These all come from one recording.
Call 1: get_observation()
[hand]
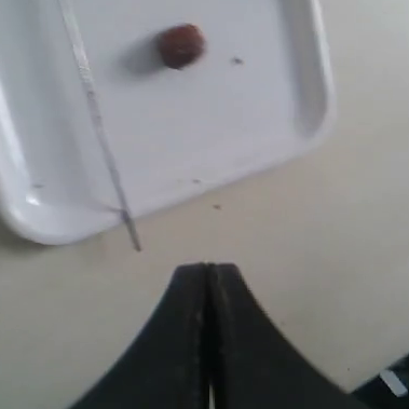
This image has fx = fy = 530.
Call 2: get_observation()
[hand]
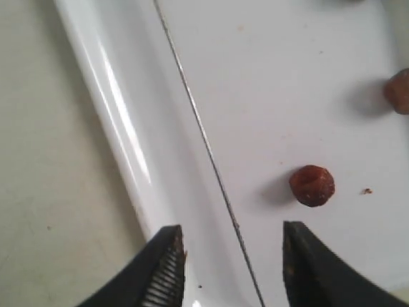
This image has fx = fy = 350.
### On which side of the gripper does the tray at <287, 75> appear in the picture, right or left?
right

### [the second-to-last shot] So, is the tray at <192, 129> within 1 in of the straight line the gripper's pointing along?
Yes

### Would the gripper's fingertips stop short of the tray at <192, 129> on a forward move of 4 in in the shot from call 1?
Yes

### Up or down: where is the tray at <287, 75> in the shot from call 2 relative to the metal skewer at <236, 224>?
up

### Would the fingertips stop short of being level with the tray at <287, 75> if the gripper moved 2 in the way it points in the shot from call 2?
Yes

